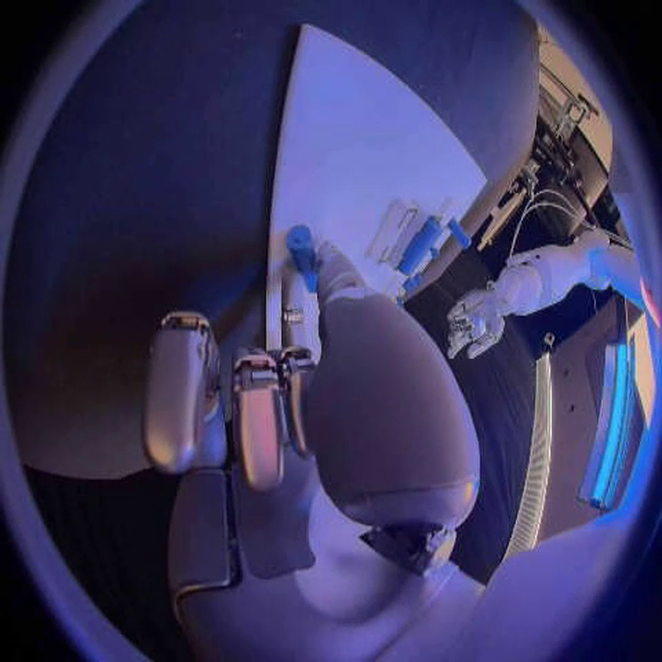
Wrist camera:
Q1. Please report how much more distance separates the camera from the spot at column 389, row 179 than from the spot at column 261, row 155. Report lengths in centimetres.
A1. 5.5 cm.

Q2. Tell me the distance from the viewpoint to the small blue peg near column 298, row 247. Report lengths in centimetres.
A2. 10.9 cm.

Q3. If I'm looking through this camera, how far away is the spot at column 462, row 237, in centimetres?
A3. 23.1 cm.

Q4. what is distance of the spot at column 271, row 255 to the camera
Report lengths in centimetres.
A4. 11.4 cm.

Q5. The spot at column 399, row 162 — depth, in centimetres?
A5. 11.3 cm.

